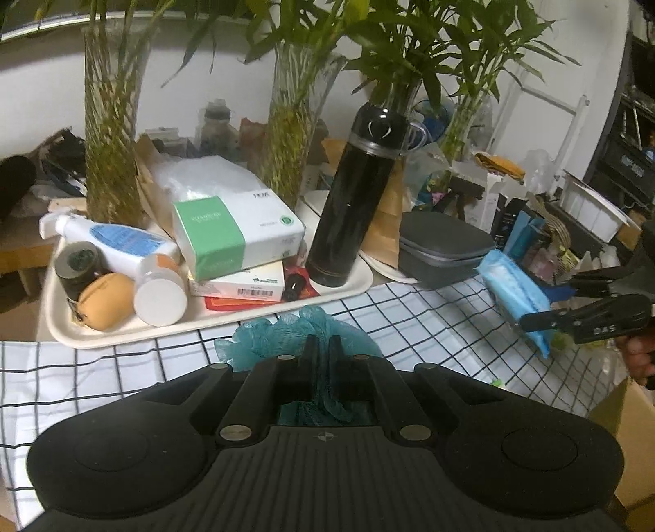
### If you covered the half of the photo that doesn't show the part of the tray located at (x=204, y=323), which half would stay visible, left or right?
left

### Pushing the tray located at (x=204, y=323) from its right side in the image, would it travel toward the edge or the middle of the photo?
the edge

